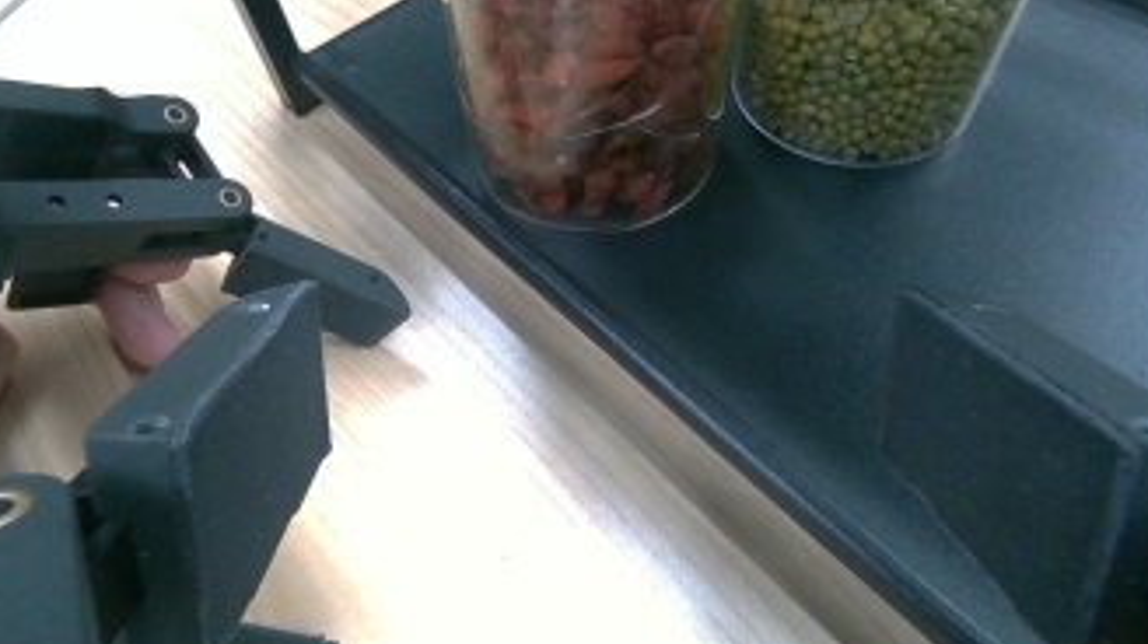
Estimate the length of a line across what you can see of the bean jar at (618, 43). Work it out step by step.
Real span ≈ 5.9 cm
Endpoints: (453, 43), (729, 43)
Apparent span = 729 - 453 = 276 px
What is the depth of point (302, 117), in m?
0.25
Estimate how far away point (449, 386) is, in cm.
18.6
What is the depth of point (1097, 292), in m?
0.17
